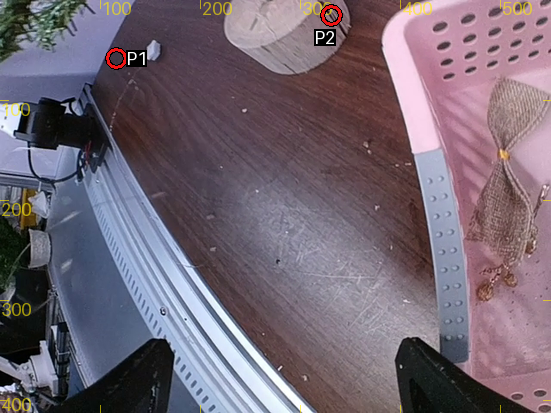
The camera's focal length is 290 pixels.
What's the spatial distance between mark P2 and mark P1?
Somewhere around 49.3 cm.

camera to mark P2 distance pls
18.1 cm.

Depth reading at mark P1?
Approximately 47.4 cm.

